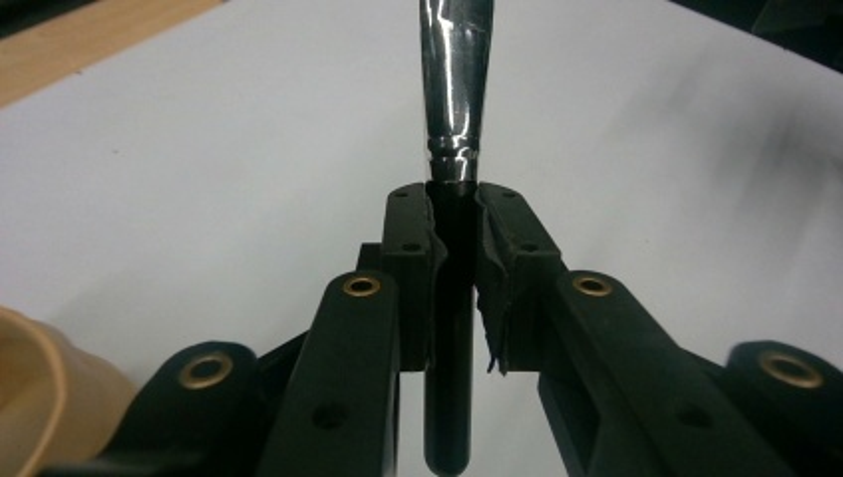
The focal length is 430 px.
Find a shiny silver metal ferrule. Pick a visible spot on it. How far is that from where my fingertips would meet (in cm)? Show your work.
Where the fingertips would meet: at (460, 246), depth: about 11.2 cm
Shiny silver metal ferrule: at (458, 92), depth: about 8.8 cm
Ahead = object depth - fingertip depth = 8.8 - 11.2 = -2.4 cm
Right of the fingertips: about -0.2 cm
Down from the fingertips: about -3.2 cm
Straight-line distance = sqrt(ahead^2 + right^2 + down^2) = sqrt((-2.4)^2 + (-0.2)^2 + (-3.2)^2) = 4.0 cm
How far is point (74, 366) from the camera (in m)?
0.12
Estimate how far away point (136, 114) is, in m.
0.27
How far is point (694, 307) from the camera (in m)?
0.23
